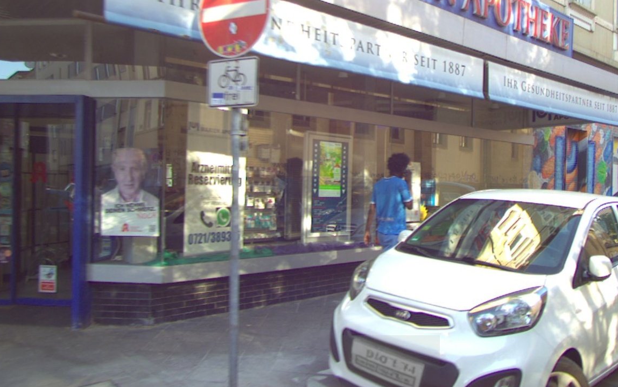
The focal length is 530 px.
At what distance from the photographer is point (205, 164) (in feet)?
19.4

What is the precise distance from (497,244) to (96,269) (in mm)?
3942

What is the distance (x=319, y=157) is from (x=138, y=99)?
8.39 feet

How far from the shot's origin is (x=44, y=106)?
5.49 metres

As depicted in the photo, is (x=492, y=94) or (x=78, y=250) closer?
(x=78, y=250)

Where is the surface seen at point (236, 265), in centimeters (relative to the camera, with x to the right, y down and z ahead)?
(-78, 75, 580)

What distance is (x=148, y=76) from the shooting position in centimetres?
556

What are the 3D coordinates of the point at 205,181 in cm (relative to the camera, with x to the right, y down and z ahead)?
(-115, -13, 595)

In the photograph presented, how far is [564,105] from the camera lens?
306 inches

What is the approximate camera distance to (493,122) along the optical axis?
1068cm

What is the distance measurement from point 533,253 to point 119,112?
466cm

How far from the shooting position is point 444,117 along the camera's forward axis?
9724 mm

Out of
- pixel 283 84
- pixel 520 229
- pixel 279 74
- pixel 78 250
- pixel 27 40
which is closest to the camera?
pixel 520 229

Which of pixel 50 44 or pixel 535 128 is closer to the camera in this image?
pixel 50 44

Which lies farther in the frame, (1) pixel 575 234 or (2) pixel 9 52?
(2) pixel 9 52

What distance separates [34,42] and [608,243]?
632cm

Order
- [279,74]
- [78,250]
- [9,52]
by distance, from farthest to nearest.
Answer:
[279,74] > [9,52] > [78,250]

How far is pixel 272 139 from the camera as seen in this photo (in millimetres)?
7250

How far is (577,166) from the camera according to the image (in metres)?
12.0

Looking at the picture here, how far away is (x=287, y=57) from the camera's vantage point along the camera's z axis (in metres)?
4.44

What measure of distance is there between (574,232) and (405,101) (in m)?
6.47

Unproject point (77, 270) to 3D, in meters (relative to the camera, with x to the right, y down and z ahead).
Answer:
(-2.27, 0.73, 5.27)

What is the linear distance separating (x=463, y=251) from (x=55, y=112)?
15.4ft
